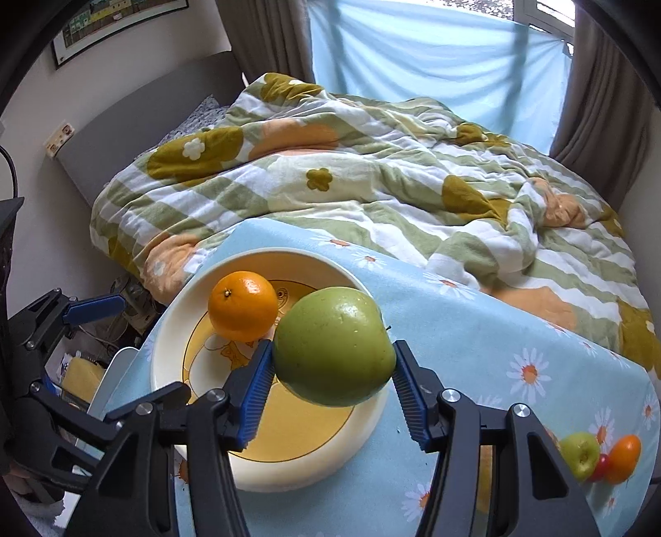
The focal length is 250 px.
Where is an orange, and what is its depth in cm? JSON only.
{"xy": [243, 306], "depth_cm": 17.7}
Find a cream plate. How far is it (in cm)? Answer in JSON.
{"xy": [165, 343], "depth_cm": 19.0}
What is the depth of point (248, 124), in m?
0.633
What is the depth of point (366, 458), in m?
0.156
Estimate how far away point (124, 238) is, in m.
0.604
